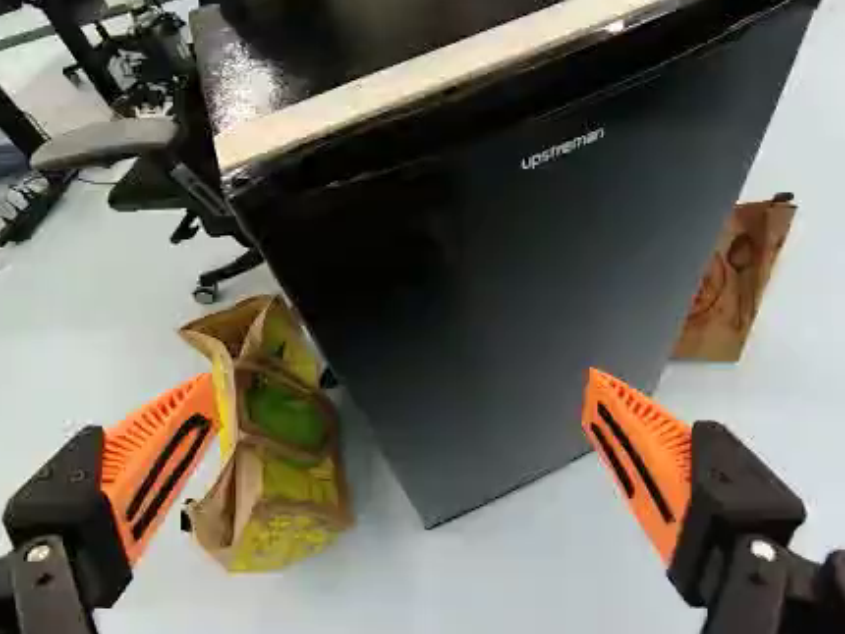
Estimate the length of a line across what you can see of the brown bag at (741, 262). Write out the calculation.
True span: about 34.7 cm
Edge pixels: (703, 360), (766, 201)
Span in the image = sqrt((766 - 703)^2 + (360 - 201)^2) = 171 px
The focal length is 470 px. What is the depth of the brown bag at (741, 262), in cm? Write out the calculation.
Distance = focal length * true span / span in the image = 470 * 34.7 / 171 = 95.4 cm
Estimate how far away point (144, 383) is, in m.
1.244
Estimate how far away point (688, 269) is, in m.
0.552
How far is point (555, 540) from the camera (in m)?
0.820
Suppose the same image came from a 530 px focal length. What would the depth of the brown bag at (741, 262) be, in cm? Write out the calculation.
Distance = focal length * true span / span in the image = 530 * 34.7 / 171 = 107.5 cm
